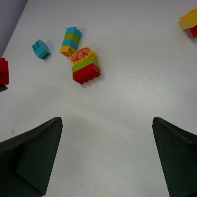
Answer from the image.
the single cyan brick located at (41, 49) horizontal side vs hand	Left
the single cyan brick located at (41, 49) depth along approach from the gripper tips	35 centimeters
